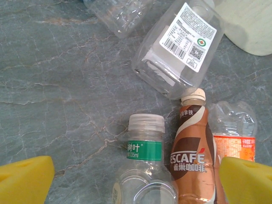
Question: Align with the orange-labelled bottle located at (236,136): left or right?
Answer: Going by the photo, right.

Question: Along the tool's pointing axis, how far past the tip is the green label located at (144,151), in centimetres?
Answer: Around 5.8 centimetres forward.

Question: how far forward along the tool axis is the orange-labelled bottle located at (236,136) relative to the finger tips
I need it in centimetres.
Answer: About 9.8 centimetres.

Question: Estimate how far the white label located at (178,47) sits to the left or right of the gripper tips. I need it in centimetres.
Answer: It comes to 5.1 centimetres right.

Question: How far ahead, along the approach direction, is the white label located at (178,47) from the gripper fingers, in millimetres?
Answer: About 145 millimetres, forward only.

